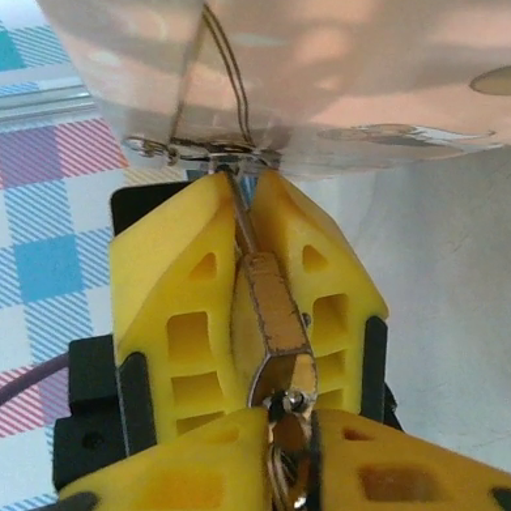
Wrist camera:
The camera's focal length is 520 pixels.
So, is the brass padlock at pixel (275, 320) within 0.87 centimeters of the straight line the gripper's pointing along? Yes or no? No.
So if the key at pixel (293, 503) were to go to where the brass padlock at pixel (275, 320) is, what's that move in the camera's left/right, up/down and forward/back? Left by 0.3 centimeters, up by 2.8 centimeters, forward by 0.8 centimeters.
